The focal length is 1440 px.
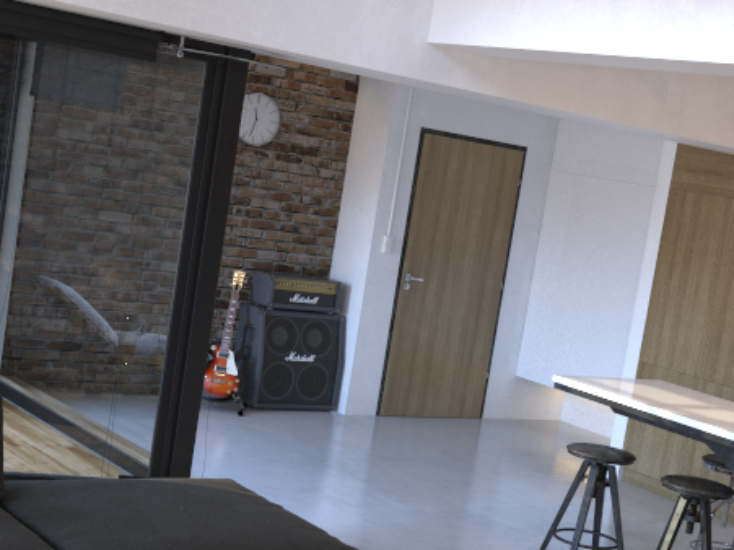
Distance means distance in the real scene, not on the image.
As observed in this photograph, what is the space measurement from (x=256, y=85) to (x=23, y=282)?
399 cm

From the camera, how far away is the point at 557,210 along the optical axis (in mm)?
11080

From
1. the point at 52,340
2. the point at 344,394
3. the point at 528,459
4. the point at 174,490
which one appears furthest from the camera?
the point at 344,394

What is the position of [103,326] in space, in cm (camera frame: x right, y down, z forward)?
(-117, 23, 665)

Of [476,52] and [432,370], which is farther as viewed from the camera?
[432,370]

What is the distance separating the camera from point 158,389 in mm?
6758

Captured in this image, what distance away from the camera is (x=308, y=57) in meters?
6.40

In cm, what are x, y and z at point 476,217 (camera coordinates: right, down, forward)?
(82, -43, 1084)

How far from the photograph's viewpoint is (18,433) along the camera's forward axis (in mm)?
6604

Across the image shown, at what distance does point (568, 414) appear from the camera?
11.6 m

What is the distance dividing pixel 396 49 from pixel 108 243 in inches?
60.6

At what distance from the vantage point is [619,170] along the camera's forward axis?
1055cm

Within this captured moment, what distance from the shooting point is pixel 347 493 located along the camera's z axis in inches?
319

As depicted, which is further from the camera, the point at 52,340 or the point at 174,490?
the point at 52,340

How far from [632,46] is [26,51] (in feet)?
8.57

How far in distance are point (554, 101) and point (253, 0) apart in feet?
5.55

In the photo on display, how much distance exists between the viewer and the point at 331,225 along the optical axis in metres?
10.7

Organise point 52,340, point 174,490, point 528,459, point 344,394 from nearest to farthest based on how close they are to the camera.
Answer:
point 174,490, point 52,340, point 528,459, point 344,394

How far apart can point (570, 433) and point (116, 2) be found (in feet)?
20.8

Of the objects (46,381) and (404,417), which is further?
(404,417)

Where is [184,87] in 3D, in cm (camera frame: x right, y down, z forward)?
(-80, -83, 662)

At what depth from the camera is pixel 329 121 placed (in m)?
10.6

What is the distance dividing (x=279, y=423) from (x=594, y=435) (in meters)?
2.76
